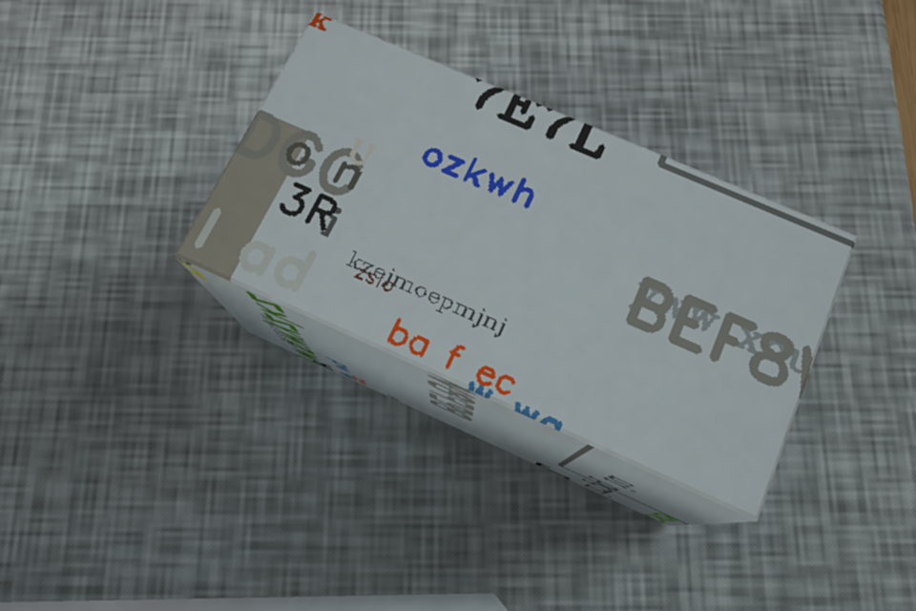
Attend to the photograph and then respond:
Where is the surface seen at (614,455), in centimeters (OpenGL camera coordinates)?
(3.3, -3.2, -17.9)

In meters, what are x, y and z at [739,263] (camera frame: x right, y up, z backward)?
(0.063, 0.009, -0.190)

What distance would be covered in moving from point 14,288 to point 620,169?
0.624ft

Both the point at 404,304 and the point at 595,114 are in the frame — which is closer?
the point at 404,304

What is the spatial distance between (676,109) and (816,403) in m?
0.10

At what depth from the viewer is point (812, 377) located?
259 millimetres

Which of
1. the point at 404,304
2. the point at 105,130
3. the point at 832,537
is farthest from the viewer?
the point at 105,130

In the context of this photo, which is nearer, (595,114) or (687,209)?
(687,209)

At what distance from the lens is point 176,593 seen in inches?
9.49

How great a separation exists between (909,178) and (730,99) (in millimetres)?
824

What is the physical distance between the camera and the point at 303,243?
19.0 cm

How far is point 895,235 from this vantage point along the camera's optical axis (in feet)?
0.89

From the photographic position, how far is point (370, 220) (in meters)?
0.19

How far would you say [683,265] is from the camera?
0.19 m

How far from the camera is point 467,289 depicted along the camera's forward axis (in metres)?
0.19

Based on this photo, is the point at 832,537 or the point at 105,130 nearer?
the point at 832,537

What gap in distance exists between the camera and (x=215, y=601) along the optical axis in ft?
0.74

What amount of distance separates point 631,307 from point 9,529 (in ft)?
0.62

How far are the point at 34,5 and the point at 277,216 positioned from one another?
16.5cm

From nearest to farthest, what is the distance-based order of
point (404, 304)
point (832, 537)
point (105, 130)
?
1. point (404, 304)
2. point (832, 537)
3. point (105, 130)

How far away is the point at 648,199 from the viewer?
0.19 meters

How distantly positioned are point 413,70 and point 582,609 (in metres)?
0.15

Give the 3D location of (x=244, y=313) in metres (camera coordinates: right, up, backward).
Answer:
(-0.057, -0.002, -0.226)
